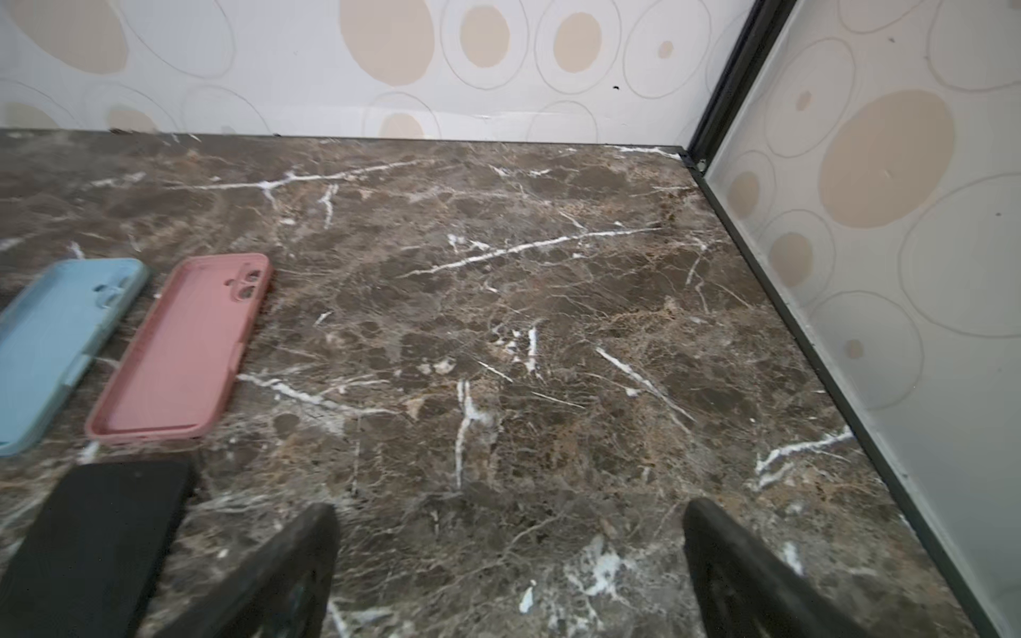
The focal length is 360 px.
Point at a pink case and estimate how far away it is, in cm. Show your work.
Location: (182, 349)
Edge pixels: (141, 440), (248, 253)
Size in pixels = sqrt((248 - 141)**2 + (440 - 253)**2) = 215 px
Physical size ~ 15.7 cm
Distance = focal length * physical size / size in pixels = 360 * 15.7 / 215 = 26.3 cm
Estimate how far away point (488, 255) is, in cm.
34.6
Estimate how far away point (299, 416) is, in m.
0.244
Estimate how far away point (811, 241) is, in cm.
37.6
